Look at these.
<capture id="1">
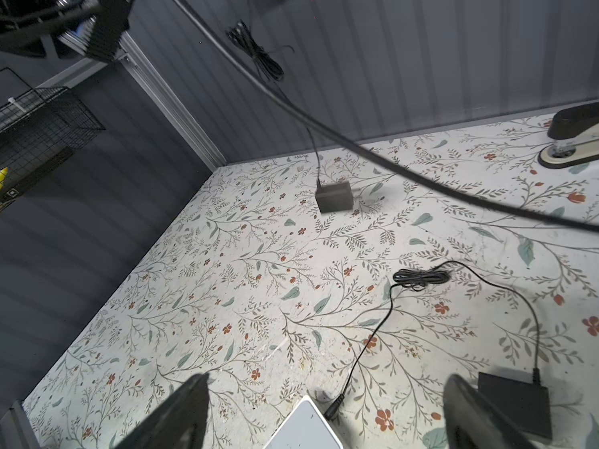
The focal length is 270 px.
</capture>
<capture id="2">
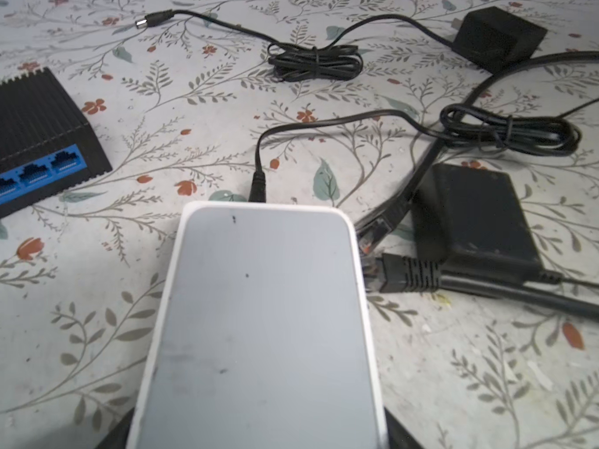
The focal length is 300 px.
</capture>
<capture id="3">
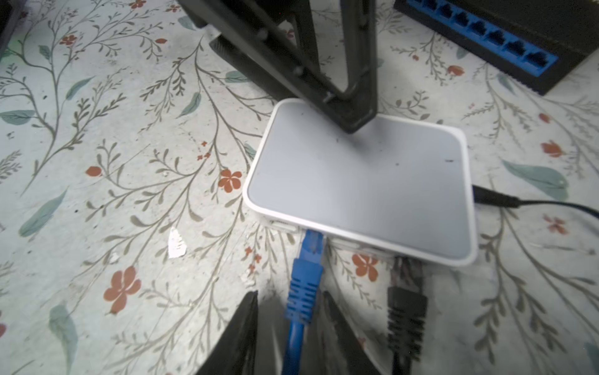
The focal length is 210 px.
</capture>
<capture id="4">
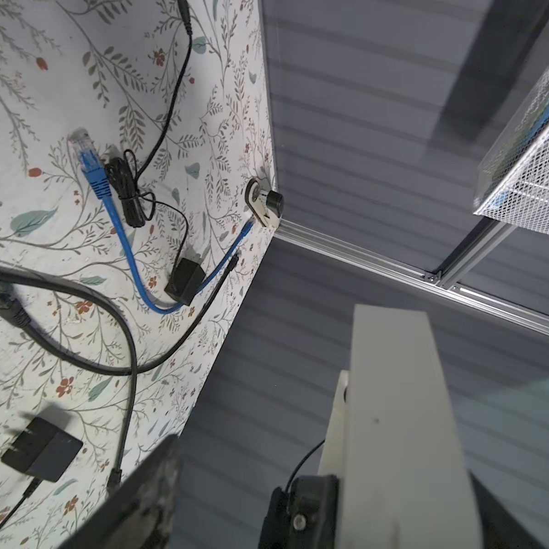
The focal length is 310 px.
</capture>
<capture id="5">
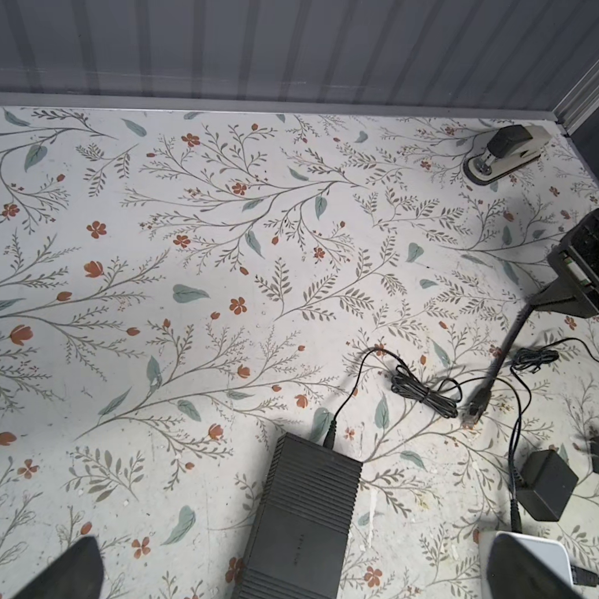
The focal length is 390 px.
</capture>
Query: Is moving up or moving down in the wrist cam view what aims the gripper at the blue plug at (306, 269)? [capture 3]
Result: Up.
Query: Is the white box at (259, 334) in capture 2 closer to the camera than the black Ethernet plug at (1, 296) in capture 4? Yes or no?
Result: Yes.
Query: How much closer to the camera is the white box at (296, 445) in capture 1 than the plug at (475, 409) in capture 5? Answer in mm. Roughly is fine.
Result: 113 mm.
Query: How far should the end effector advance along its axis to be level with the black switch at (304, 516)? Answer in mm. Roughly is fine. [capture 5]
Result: 135 mm.
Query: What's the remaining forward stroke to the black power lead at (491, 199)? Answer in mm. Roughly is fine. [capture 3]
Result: 32 mm.
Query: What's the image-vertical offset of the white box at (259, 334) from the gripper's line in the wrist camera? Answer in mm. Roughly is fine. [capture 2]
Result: Up: 26 mm.
